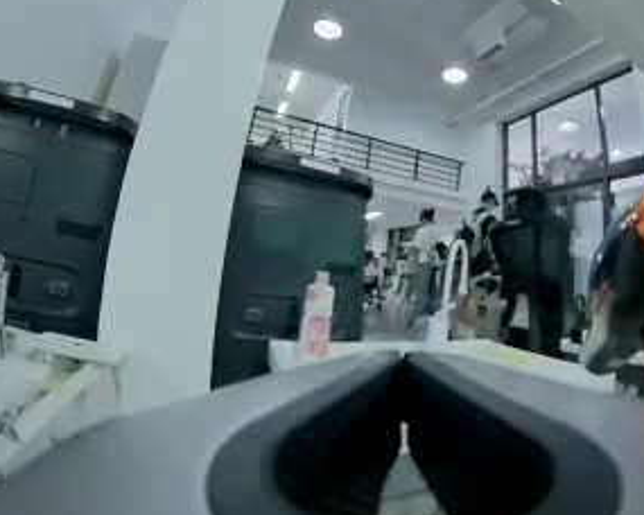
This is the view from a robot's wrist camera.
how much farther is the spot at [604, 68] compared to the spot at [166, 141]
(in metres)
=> 3.39
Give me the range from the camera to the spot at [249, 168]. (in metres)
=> 1.01
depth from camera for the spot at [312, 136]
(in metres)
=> 6.15
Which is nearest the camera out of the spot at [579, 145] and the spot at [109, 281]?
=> spot at [109, 281]
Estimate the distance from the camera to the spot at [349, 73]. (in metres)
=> 5.98
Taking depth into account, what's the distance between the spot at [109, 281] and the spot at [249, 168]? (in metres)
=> 0.53
